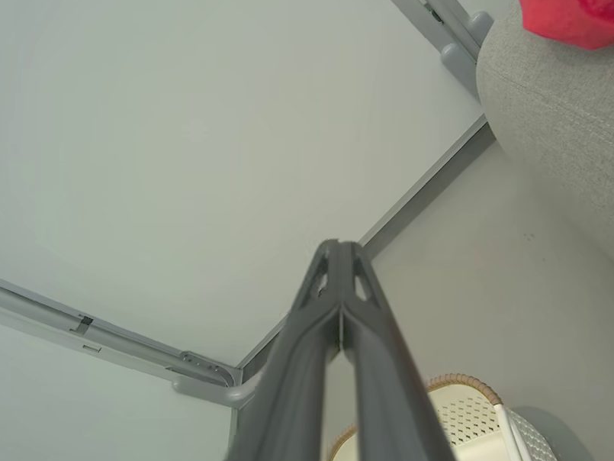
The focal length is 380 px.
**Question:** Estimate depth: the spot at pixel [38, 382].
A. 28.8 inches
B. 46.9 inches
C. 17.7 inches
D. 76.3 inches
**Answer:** A.

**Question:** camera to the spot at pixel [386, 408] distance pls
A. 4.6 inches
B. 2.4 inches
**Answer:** B.

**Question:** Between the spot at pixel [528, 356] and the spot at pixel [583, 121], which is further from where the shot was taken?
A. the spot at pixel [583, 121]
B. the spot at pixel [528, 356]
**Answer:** B.

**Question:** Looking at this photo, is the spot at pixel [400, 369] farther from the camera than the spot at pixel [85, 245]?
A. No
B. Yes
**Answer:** A.

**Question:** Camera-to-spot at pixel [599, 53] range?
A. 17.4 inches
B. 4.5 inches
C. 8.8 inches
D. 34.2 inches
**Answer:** C.

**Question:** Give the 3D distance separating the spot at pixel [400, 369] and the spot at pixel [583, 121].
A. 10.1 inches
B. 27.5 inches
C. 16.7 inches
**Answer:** A.

